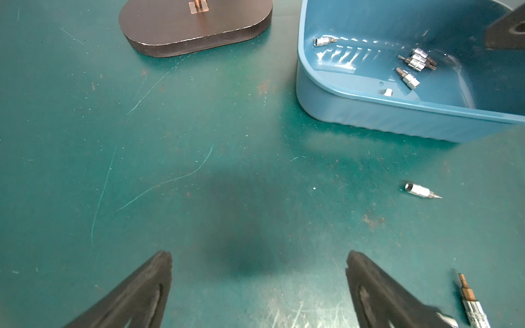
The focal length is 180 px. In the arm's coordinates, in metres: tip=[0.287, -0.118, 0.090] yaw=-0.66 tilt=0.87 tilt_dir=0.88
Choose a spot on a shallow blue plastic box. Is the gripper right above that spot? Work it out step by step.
Shallow blue plastic box: pixel (463, 113)
Where the gripper would land: (258, 254)
Gap right in the picture ≈ 0.170 m
Gap up in the picture ≈ 0.102 m
Picture right, in the arm's axes = (cos(yaw), sin(yaw)) = (cos(-0.66), sin(-0.66)) = (0.790, -0.613)
Picture up, in the arm's axes = (-sin(yaw), cos(yaw)) = (0.613, 0.790)
Move = gap right × picture right + gap up × picture up = 0.170 × (0.790, -0.613) + 0.102 × (0.613, 0.790) = (0.197, -0.024) m
Goal = tip + move = (0.287, -0.118) + (0.197, -0.024) = (0.484, -0.142) m
Length of the move = √(0.197² + (-0.024)²) = 0.198 m
Lined up (within 0.02 m)? 0.198 ≥ 0.02, so no
